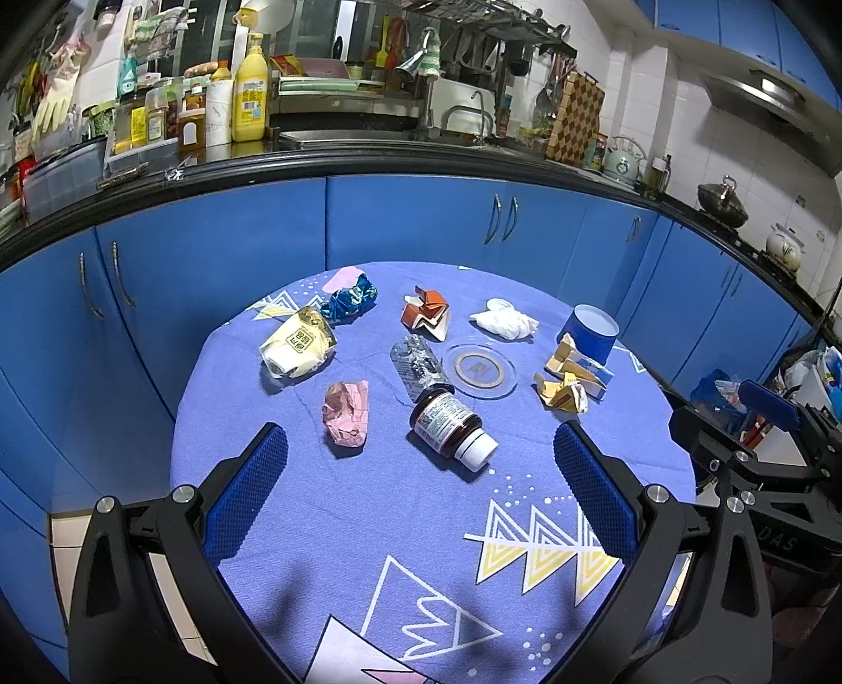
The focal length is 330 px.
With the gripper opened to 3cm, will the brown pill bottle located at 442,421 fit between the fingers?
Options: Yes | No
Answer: No
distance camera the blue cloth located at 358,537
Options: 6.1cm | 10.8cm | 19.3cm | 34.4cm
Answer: 19.3cm
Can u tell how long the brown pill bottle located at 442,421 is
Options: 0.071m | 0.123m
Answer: 0.071m
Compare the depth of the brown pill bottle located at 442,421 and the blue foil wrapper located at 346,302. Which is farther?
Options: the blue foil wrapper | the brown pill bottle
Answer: the blue foil wrapper
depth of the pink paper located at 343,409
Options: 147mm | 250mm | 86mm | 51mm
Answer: 250mm
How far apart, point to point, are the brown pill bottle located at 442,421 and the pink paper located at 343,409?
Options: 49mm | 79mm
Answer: 79mm
